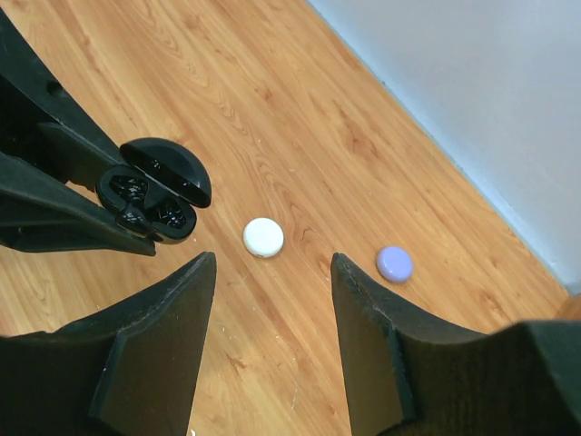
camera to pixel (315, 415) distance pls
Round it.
14 in
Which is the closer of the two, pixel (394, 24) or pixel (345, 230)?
pixel (345, 230)
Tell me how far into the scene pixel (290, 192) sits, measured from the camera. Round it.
19 in
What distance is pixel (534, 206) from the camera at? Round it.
23 in
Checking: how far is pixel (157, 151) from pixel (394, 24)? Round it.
25 in
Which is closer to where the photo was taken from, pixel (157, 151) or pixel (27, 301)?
pixel (157, 151)
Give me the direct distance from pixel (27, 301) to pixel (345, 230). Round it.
14 in
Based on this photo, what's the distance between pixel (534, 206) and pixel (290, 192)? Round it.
17 in
